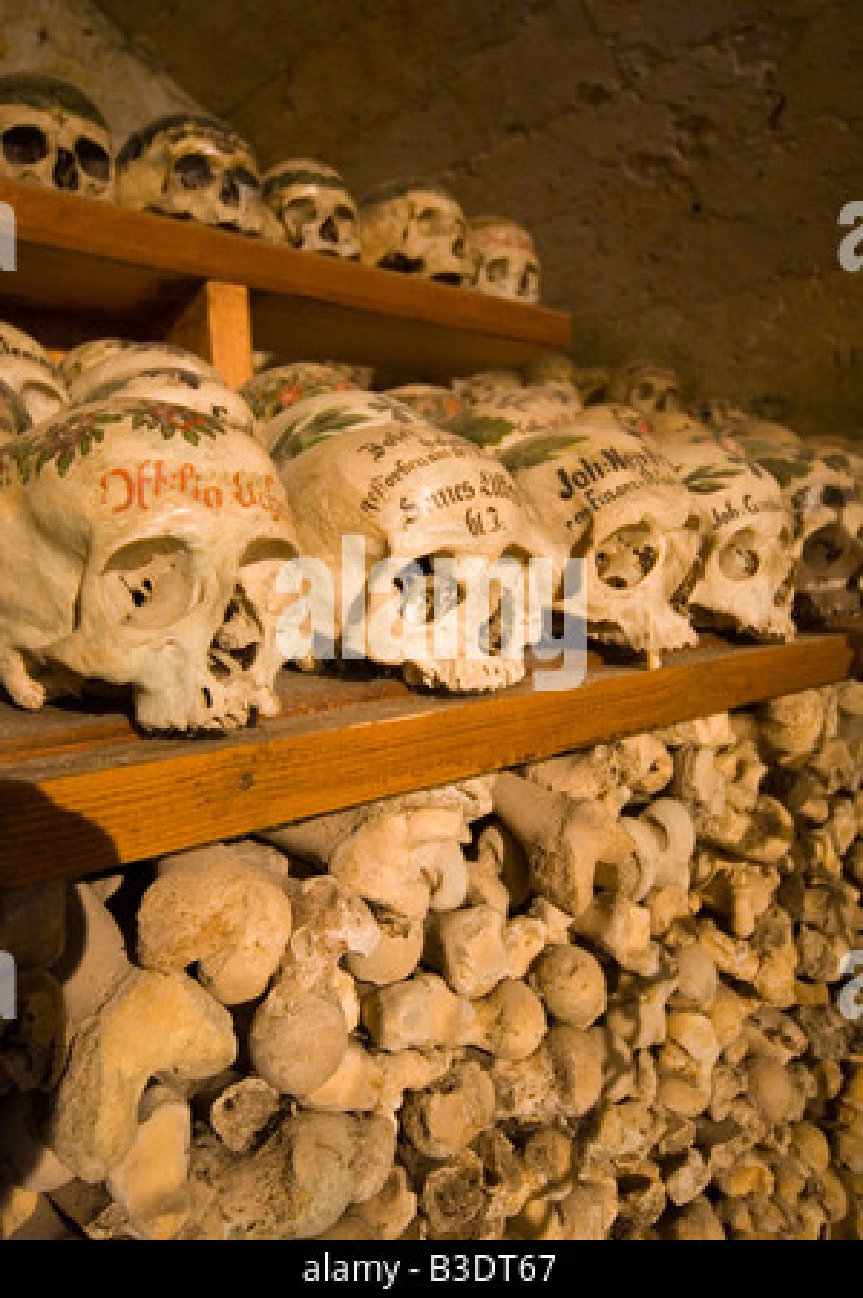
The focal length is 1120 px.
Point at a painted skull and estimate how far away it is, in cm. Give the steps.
Position in the image: (415, 548)
Endpoints: (320, 398), (504, 686)
Size in pixels = sqrt((504 - 320)^2 + (686 - 398)^2) = 342 px
True size ≈ 17.5 cm
Distance from the camera = focal length * true size / size in pixels = 1120 * 17.5 / 342 = 57.3 cm
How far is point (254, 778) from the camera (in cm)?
47.2
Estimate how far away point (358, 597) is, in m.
0.571
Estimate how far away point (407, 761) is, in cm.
52.7
